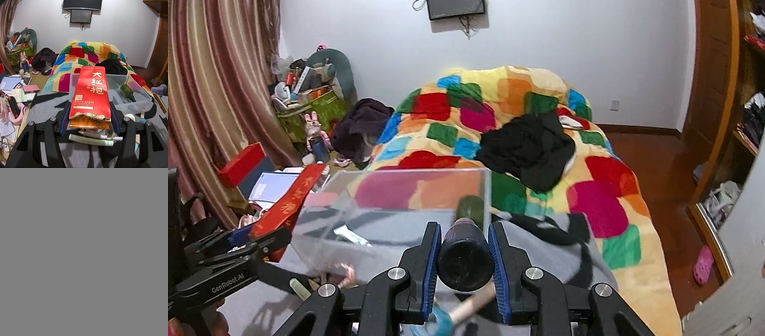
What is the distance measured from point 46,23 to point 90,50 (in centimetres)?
126.2

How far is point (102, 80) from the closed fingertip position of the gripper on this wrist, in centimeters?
4.6

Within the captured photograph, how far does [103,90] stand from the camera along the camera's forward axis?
0.375 feet

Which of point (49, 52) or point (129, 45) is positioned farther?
point (129, 45)

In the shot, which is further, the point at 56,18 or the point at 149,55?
the point at 149,55

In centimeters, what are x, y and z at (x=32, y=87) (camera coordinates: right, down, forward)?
(-45.1, 2.9, 59.5)

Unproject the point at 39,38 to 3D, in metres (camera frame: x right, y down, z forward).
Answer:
(-0.997, -0.979, 1.304)

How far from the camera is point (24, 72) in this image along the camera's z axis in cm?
77.4

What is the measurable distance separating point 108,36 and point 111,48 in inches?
35.21

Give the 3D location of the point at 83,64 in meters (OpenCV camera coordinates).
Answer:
(-0.003, -0.177, 0.695)

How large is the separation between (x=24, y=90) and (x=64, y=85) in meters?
0.39

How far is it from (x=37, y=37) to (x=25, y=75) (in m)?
1.11

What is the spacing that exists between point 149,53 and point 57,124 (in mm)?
2684

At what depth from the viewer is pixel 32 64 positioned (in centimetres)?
75.2

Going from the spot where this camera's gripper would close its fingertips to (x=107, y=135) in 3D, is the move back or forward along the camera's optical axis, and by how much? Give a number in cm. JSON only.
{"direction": "forward", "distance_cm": 2.8}

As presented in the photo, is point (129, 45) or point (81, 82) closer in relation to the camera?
point (81, 82)

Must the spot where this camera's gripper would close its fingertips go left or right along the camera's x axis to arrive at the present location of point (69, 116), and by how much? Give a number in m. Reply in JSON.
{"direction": "left", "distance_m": 0.027}

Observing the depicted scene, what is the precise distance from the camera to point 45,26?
3.839 ft

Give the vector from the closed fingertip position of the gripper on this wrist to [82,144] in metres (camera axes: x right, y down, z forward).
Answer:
(-0.016, 0.110, 0.019)

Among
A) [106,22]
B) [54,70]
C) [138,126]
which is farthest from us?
[106,22]

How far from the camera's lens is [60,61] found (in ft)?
2.34

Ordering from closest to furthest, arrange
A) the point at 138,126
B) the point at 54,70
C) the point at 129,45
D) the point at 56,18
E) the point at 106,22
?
the point at 138,126, the point at 54,70, the point at 56,18, the point at 106,22, the point at 129,45

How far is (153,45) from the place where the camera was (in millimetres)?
1424

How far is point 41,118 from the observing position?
0.631 ft

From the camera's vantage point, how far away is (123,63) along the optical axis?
0.79 meters

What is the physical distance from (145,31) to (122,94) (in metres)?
2.19

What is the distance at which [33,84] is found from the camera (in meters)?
0.68
